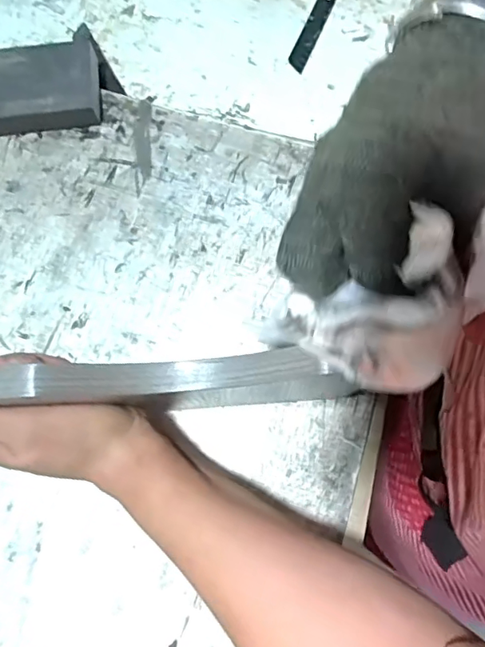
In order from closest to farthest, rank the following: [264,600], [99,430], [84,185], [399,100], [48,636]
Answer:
1. [399,100]
2. [264,600]
3. [99,430]
4. [48,636]
5. [84,185]

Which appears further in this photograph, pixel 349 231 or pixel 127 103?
pixel 127 103

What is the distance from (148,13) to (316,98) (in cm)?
18.8

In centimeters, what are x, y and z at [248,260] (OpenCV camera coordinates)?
(0.4, -5.0, 40.3)

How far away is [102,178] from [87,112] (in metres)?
0.055

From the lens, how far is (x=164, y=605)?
0.352 meters

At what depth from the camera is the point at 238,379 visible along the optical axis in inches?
10.09

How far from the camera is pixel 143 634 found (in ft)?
1.145

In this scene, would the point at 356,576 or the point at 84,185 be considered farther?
the point at 84,185

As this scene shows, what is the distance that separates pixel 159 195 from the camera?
420 millimetres

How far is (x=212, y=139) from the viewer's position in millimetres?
431

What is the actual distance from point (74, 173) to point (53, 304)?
113 millimetres

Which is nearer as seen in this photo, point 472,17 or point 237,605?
point 472,17

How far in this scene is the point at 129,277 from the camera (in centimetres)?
40.3

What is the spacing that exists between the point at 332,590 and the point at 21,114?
40.0 centimetres

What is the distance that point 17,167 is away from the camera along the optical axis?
429mm

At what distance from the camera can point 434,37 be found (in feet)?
0.645

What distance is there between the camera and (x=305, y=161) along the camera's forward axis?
42.4 cm

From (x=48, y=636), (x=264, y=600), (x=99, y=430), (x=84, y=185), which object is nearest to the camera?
(x=264, y=600)

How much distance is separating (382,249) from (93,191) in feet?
0.992

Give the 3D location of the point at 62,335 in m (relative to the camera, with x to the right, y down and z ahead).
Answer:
(-0.134, 0.008, 0.394)

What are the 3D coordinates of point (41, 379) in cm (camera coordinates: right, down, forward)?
(-9.0, 2.5, 23.8)

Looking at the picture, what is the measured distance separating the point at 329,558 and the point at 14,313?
0.924ft
